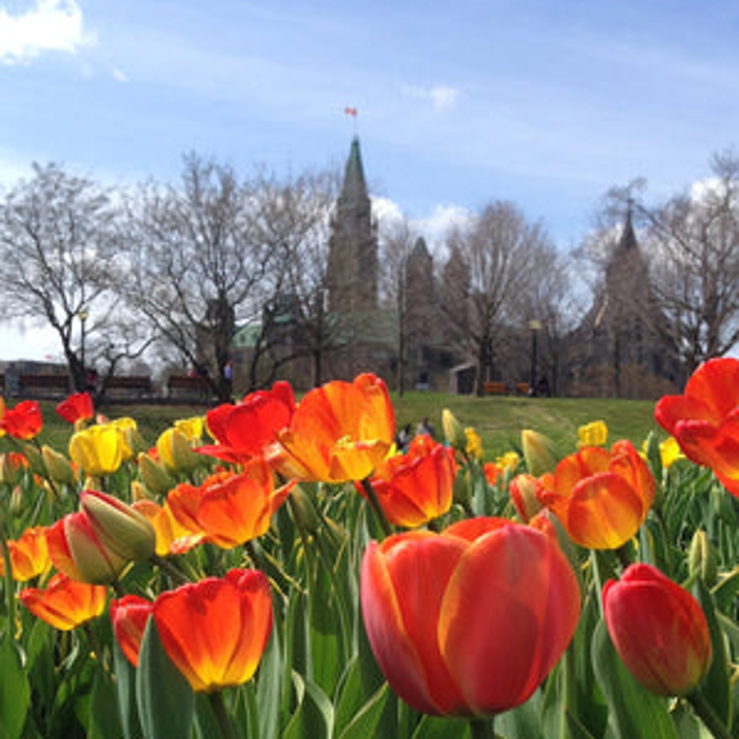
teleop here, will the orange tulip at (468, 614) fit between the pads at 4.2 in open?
yes
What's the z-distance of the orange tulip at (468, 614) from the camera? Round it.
about 18 in
